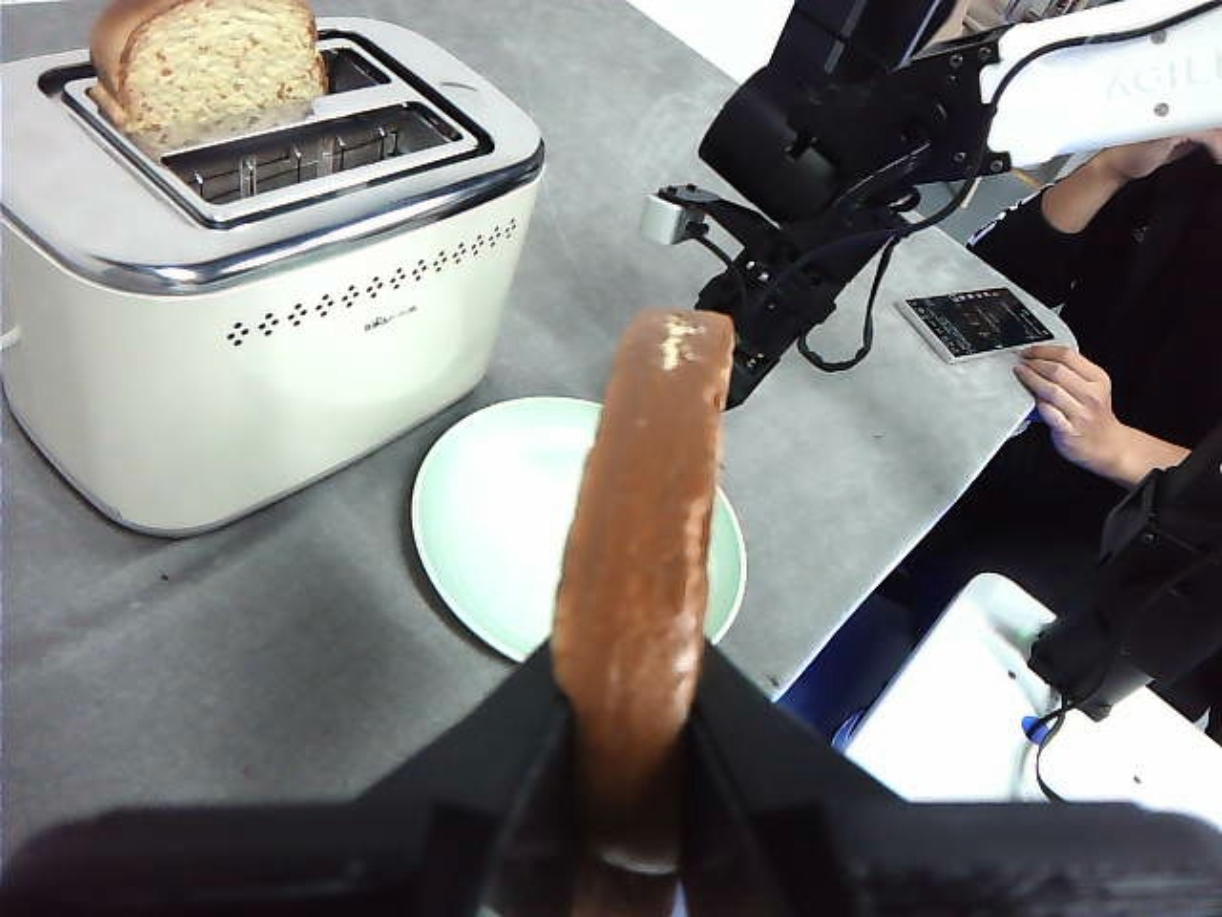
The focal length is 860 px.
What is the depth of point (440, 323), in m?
0.46
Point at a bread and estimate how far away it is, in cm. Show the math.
Pixel: (193, 71)
Edge pixels: (98, 75), (325, 75)
Apparent size = 325 − 98 = 227 px
Actual size ≈ 10.2 cm
Distance = focal length × actual size / apparent size = 860 × 10.2 / 227 = 38.6 cm
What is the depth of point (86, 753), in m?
0.37
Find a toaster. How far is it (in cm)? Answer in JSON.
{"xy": [239, 310], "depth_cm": 34.2}
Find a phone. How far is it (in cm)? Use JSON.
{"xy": [978, 323], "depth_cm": 85.1}
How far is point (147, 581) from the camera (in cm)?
43.0
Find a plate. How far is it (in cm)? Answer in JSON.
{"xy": [499, 482], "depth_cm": 53.1}
